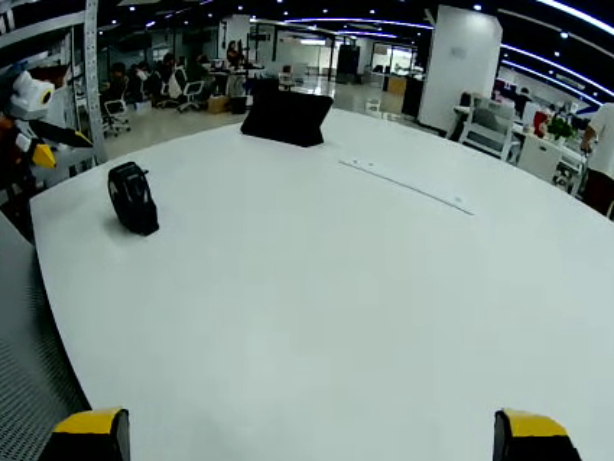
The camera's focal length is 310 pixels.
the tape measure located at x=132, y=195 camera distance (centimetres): 35.6
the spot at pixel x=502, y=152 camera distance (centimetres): 233.6
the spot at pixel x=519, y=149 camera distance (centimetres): 250.0
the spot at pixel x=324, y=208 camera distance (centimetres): 46.7
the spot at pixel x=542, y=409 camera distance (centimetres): 18.9
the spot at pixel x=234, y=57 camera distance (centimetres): 492.7
